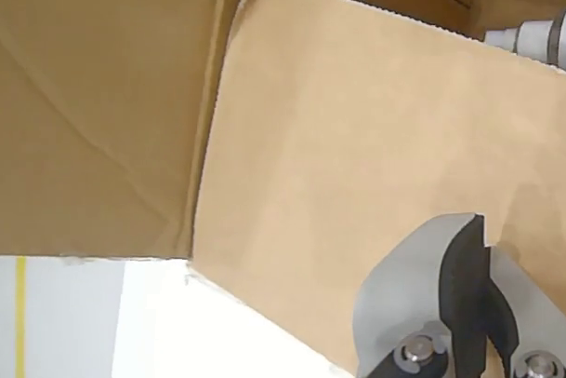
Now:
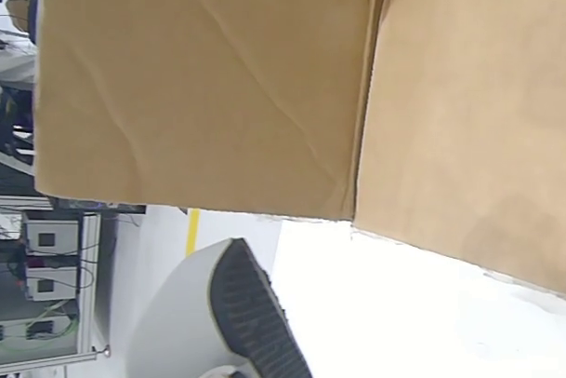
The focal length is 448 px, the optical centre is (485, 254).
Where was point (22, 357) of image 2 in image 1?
out of view
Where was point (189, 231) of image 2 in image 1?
hidden
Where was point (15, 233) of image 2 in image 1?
out of view
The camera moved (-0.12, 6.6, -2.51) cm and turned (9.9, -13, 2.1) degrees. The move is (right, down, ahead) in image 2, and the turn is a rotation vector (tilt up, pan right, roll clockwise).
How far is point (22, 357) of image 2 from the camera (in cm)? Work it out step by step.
Same point in image 1: out of view, so can't triangulate
Estimated depth ~ 252.2 cm
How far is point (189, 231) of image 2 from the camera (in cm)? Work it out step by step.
Same point in image 1: hidden, so can't triangulate
Estimated depth ~ 206.1 cm
